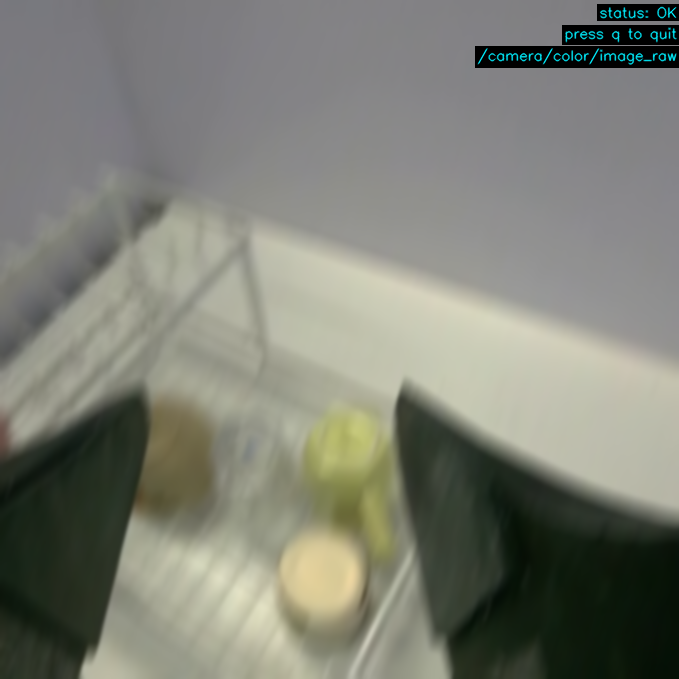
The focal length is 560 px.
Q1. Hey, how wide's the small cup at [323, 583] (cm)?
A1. ~6.5 centimeters

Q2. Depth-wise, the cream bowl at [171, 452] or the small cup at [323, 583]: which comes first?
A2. the small cup

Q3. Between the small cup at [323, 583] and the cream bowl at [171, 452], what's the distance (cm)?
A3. ~17.9 centimeters

